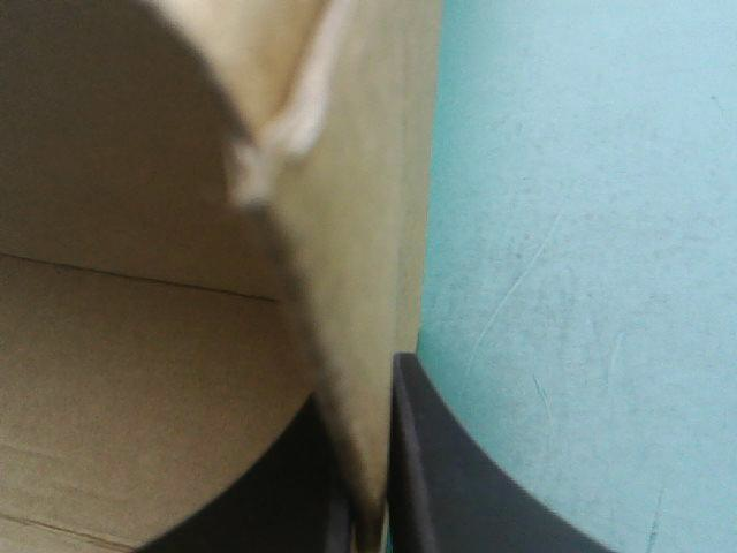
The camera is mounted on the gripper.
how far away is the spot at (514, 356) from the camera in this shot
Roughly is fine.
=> It's roughly 21 cm from the lens.
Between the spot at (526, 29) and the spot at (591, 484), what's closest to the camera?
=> Going with the spot at (591, 484).
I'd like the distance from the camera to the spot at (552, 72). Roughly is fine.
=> Roughly 27 cm.
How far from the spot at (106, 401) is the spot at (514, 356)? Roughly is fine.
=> About 15 cm apart.
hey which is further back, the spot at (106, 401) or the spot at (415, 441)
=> Looks like the spot at (106, 401).
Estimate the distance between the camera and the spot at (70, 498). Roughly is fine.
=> Looks like 19 cm.
